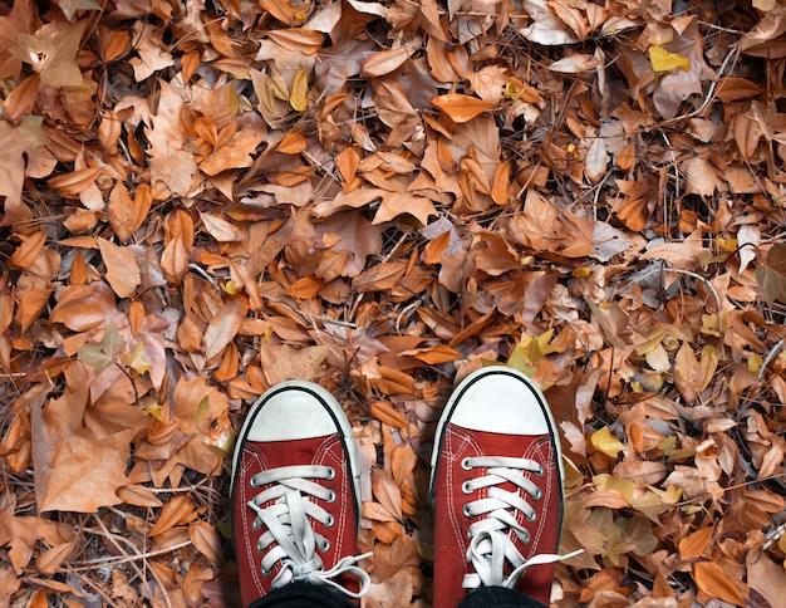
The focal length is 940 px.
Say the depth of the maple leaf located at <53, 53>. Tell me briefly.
Around 804 millimeters.

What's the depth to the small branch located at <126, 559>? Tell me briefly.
857 millimeters.

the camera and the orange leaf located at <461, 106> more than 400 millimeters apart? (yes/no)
yes

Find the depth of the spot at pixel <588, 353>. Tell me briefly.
It's about 885 millimeters away.

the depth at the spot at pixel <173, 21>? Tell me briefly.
It's about 846 millimeters away.

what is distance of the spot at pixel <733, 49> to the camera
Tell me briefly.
Depth: 888 millimeters.

